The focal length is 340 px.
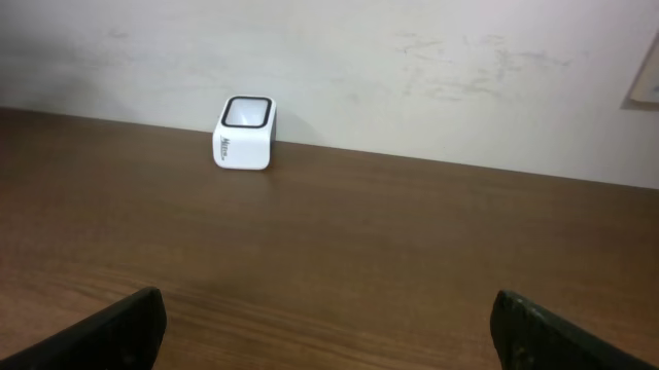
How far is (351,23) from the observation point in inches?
21.14

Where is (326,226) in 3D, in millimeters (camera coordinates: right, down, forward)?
(1, 54, 421)

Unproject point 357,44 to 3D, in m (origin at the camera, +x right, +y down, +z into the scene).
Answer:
(0.052, -0.230, 0.551)

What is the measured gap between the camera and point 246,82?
0.618 metres

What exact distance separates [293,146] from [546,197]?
434mm

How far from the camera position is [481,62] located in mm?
526

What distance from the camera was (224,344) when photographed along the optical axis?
26.9 cm

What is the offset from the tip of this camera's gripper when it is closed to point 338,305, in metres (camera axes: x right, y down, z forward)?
(0.011, 0.079, 0.216)

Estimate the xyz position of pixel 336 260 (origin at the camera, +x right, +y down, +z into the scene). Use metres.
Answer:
(0.011, 0.084, 0.366)

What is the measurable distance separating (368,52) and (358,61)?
0.066 feet

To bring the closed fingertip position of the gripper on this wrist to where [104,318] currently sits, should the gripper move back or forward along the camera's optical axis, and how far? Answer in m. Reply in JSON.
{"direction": "back", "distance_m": 0.022}

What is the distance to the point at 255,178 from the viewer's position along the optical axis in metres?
0.522

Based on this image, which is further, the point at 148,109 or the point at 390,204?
the point at 148,109

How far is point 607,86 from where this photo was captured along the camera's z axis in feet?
1.667

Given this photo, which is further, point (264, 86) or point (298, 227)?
point (264, 86)

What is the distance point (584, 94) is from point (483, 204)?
0.245 metres

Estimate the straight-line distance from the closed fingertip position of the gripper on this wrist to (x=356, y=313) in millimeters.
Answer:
227

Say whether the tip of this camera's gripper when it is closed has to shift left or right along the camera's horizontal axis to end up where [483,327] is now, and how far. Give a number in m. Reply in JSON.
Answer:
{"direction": "right", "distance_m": 0.141}

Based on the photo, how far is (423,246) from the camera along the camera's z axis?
1.299 feet

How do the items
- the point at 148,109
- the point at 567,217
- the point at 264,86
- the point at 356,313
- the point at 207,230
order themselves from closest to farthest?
1. the point at 356,313
2. the point at 207,230
3. the point at 567,217
4. the point at 264,86
5. the point at 148,109

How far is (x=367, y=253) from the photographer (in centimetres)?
37.9

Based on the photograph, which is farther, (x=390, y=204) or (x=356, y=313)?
(x=390, y=204)

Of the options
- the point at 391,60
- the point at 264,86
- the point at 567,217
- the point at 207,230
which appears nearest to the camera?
the point at 207,230

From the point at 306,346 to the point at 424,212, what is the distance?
262 millimetres

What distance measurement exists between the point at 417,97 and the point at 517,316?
20.96 inches

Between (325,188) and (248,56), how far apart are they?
28.8 centimetres

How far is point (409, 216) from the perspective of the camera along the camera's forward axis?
0.450 m
